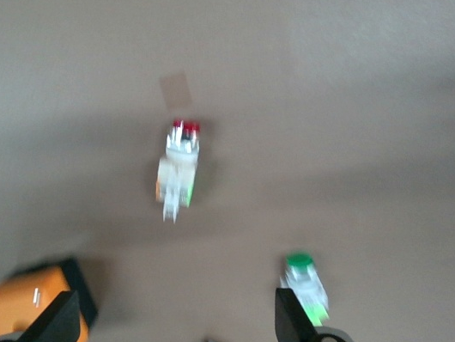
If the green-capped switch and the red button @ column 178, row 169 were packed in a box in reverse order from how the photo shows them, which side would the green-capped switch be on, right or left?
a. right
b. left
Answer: b. left
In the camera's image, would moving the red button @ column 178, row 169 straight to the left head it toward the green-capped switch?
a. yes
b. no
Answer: b. no
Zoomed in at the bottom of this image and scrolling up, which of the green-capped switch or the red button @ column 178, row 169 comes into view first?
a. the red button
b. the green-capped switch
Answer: b. the green-capped switch
